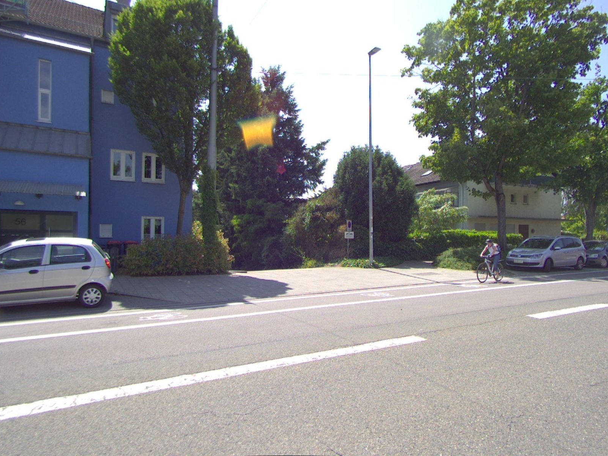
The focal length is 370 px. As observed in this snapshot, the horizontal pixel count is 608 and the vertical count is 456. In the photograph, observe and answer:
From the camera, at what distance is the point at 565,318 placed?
663cm

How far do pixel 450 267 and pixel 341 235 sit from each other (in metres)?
5.92

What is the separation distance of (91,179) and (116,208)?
1.46 m

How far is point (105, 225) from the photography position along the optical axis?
15.4 metres

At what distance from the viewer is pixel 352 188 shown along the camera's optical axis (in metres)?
21.0

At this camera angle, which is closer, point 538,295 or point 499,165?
point 538,295

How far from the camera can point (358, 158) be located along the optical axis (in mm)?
21185

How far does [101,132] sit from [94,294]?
9580mm

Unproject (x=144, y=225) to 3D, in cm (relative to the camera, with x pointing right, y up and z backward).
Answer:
(-867, 16, -2004)

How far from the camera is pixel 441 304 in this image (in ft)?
25.9

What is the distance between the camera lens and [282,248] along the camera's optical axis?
90.1ft

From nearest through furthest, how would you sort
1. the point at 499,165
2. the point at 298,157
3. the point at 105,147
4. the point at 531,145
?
the point at 105,147
the point at 531,145
the point at 499,165
the point at 298,157

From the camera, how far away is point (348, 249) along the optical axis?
67.2ft

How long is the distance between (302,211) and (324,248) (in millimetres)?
2835

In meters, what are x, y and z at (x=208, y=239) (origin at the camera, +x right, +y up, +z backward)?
(-3.60, -0.42, -13.92)

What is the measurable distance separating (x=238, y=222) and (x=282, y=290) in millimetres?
25589

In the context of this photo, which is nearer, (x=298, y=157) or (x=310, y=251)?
(x=310, y=251)

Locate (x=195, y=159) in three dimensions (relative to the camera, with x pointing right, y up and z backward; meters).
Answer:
(-4.48, 2.72, -15.29)

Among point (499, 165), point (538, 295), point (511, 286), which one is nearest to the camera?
point (538, 295)

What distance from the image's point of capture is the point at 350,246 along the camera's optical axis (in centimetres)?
2034

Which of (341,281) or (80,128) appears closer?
(341,281)

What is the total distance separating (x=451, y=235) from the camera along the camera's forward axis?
24.8 meters

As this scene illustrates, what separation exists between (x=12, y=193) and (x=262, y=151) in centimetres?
1942
